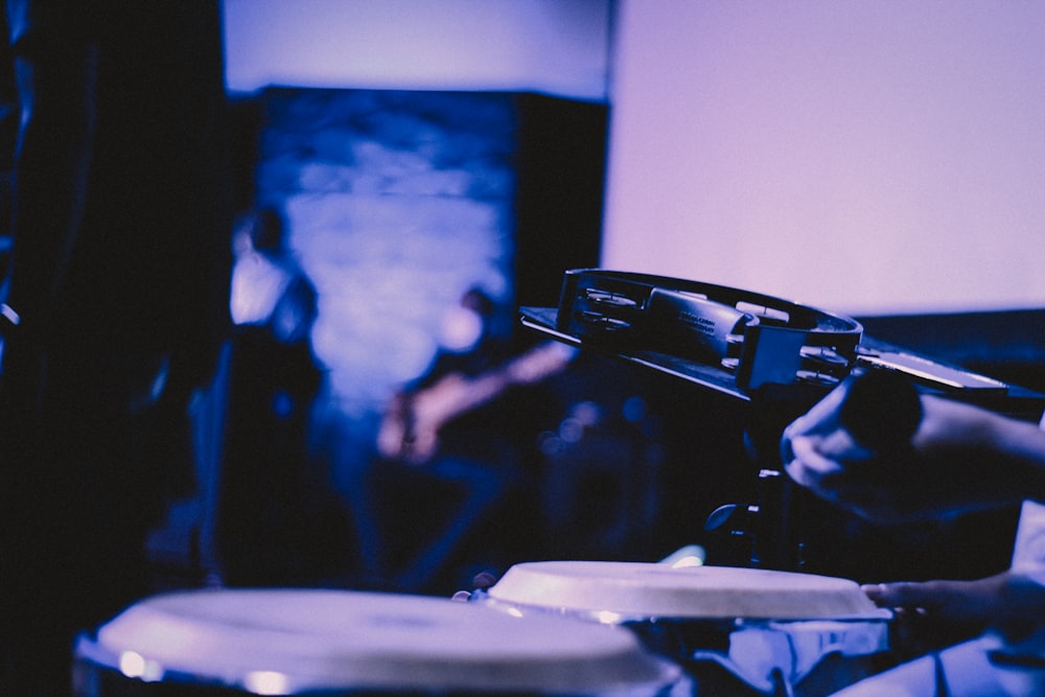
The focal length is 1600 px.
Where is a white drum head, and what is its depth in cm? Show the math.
Location: (682, 593)
Edges: (497, 583), (886, 611)
Apparent span = √((886 - 497)² + (611 - 583)²) = 390 px
Actual span ≈ 29.0 cm
Distance = focal length × actual span / apparent span = 1600 × 29.0 / 390 = 119.0 cm
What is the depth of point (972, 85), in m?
1.557
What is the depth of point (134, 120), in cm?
139.4
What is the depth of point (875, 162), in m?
1.660
